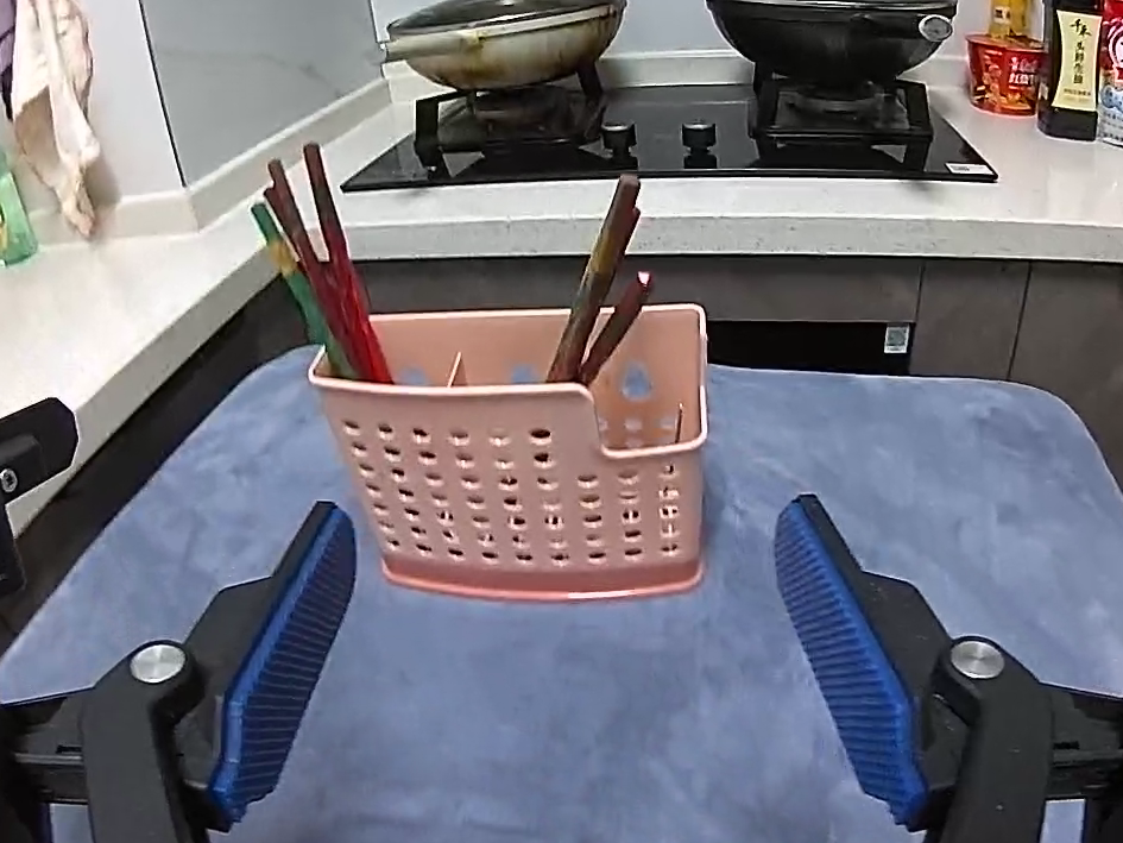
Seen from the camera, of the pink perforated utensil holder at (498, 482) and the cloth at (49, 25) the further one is the cloth.
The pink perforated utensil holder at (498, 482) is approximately 18 cm in width.
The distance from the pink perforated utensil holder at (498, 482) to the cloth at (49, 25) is 80 cm.
